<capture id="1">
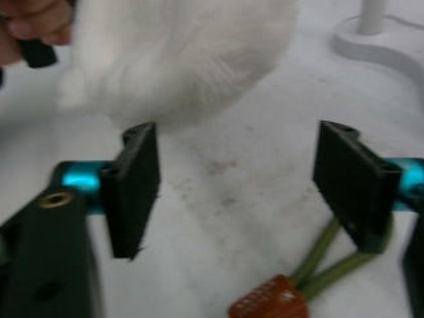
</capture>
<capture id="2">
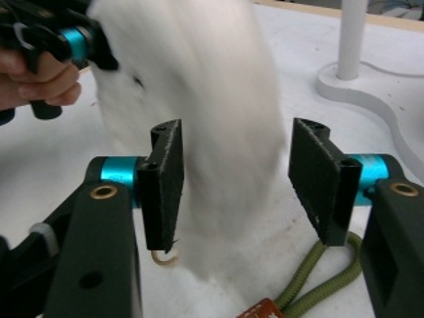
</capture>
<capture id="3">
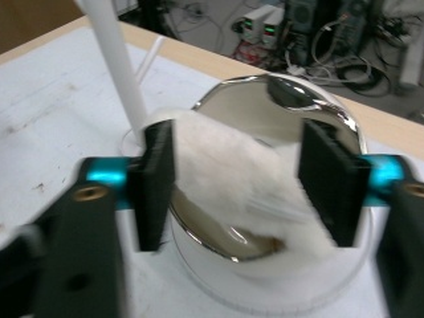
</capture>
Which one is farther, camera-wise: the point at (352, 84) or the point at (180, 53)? the point at (352, 84)
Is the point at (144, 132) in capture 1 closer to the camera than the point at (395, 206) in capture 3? no
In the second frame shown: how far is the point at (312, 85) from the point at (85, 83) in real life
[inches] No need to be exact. 14 inches
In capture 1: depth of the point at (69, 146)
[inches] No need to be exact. 10 inches
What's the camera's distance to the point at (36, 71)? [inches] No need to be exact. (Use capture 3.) 18 inches
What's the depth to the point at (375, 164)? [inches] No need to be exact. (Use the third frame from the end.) 3 inches
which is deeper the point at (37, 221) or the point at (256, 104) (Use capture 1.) the point at (256, 104)
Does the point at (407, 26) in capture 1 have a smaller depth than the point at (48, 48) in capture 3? yes
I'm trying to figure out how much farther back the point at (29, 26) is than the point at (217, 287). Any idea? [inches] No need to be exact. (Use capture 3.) 53 inches
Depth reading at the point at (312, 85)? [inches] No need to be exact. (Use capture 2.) 12 inches
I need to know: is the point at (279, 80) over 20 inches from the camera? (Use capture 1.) no
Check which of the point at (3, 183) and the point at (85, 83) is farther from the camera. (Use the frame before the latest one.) the point at (85, 83)
